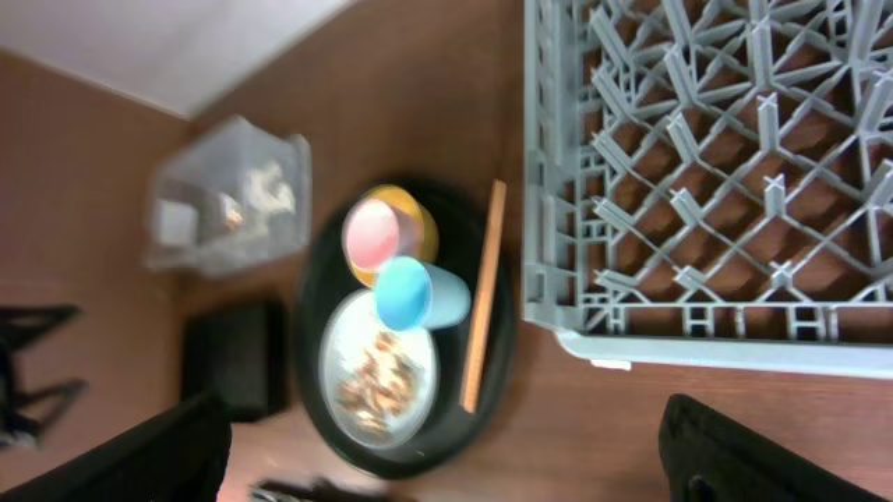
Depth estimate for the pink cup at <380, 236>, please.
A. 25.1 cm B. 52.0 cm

B

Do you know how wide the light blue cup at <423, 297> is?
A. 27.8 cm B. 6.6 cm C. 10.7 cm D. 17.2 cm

B

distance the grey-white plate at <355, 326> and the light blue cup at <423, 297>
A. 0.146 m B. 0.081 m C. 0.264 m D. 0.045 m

A

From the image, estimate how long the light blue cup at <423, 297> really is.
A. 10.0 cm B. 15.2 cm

A

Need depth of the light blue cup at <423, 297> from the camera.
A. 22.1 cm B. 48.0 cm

B

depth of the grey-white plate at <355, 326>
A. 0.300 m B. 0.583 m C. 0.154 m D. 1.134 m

B

